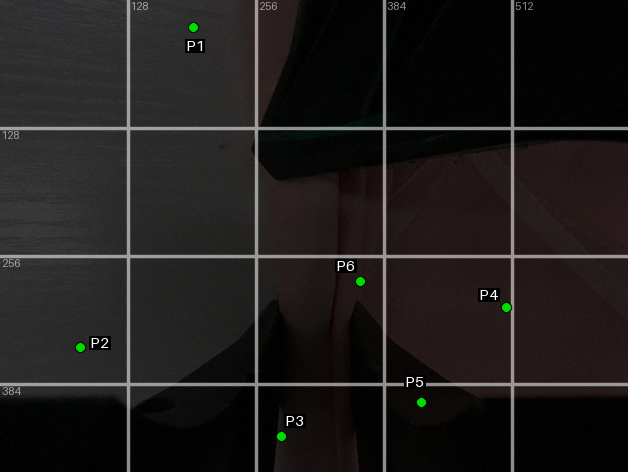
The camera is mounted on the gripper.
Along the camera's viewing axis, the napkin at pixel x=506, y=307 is 17.3 centimetres out.
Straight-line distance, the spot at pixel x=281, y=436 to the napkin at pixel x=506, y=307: 9.2 centimetres.
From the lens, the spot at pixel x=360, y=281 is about 14.9 centimetres away.
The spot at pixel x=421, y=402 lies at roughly 7.5 centimetres from the camera.
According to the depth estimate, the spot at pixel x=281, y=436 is 14.3 centimetres from the camera.
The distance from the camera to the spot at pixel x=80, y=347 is 13.7 centimetres.
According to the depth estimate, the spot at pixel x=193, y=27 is 12.8 centimetres from the camera.
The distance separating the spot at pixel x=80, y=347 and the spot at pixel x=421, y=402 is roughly 10.4 centimetres.
